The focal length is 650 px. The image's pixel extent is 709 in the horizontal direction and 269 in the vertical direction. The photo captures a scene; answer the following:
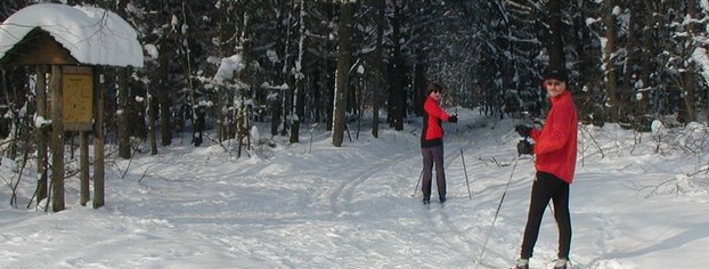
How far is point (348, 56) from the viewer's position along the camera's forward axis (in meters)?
20.8

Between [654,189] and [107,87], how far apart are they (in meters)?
18.0

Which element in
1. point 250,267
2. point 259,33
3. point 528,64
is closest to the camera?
point 250,267

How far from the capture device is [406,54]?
31.6m

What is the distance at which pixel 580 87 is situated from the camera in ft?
77.8

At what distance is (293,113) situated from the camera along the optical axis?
2253 centimetres

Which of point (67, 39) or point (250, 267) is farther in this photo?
point (67, 39)

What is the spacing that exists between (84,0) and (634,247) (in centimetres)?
1072

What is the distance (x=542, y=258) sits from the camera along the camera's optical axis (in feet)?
21.4

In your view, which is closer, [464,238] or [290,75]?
[464,238]

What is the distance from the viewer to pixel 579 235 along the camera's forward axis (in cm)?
725

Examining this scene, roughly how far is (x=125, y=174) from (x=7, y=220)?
17.5ft

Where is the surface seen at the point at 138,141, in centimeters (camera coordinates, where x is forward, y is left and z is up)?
(2128, 686, -23)

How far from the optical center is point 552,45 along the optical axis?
16021 millimetres

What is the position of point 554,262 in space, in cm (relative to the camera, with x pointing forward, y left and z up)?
(599, -186, -119)

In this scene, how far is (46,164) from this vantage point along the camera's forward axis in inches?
358

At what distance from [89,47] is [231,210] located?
120 inches

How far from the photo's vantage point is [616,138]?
582 inches

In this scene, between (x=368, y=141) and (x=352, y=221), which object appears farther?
(x=368, y=141)

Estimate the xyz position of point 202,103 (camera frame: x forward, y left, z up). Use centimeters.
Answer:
(2038, 466, 97)

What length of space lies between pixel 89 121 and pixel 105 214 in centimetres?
134

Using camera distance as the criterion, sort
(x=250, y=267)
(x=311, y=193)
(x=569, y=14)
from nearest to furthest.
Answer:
(x=250, y=267) → (x=311, y=193) → (x=569, y=14)

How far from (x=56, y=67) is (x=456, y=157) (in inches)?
511
